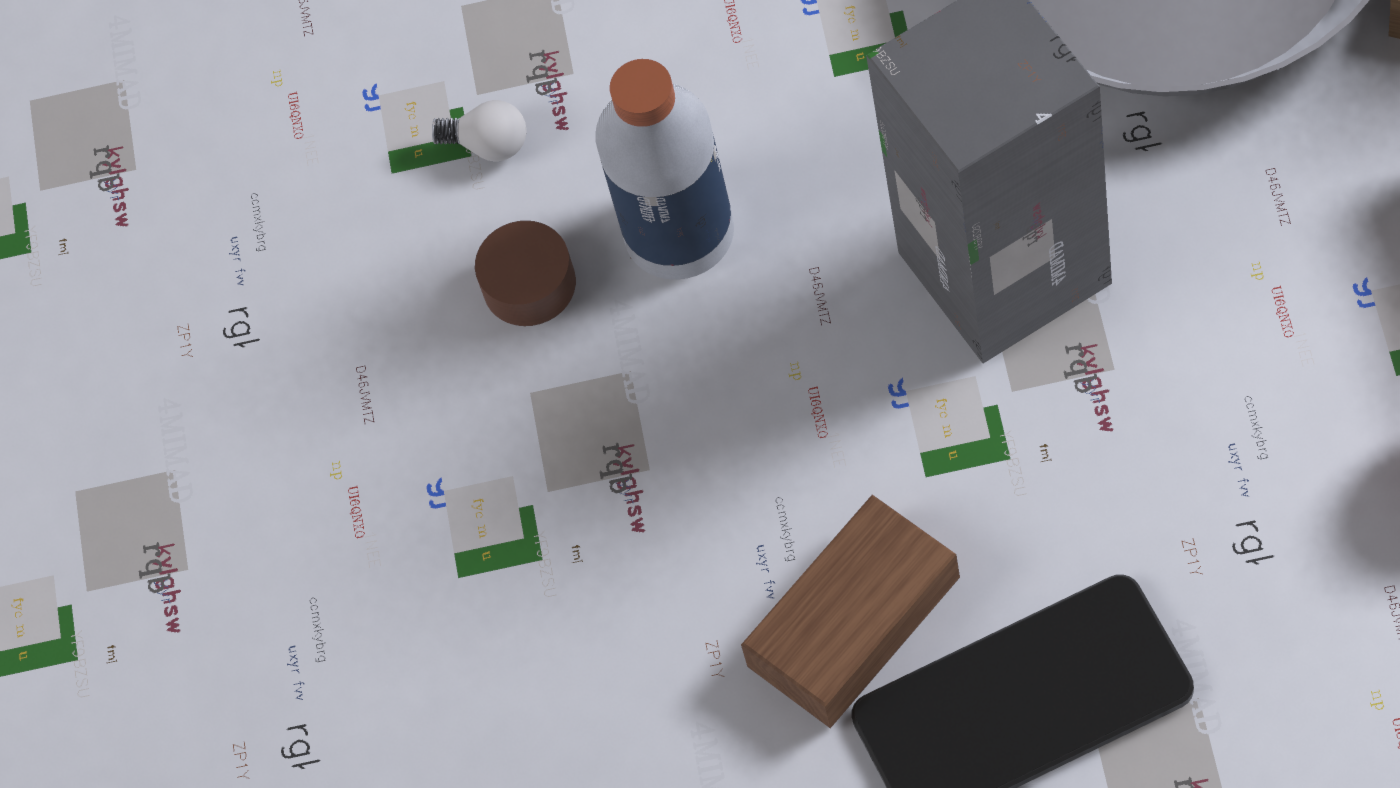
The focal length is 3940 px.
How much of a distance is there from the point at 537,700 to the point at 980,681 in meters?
0.214

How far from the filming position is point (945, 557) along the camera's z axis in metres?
1.875

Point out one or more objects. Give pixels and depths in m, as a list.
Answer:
- cap [525, 273]: 1.979 m
- phone [1027, 694]: 1.863 m

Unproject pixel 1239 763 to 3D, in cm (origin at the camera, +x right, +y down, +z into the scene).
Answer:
(25.2, 17.3, 184.4)

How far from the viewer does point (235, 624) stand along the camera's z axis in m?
1.939

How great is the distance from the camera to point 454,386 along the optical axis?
1.983 metres

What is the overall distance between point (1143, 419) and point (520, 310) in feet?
1.035

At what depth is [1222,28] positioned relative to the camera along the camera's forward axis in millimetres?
2016

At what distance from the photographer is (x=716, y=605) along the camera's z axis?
1912 millimetres

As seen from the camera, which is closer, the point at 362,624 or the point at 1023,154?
the point at 1023,154

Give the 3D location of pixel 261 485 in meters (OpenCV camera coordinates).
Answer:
(-0.219, 0.046, 1.972)

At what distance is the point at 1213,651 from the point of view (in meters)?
1.870

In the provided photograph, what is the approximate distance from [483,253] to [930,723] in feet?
1.109

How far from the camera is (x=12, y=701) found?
6.350 feet

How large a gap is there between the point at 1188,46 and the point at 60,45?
0.597 meters

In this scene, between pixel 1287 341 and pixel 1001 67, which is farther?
pixel 1287 341

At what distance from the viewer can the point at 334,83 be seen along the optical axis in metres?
2.071
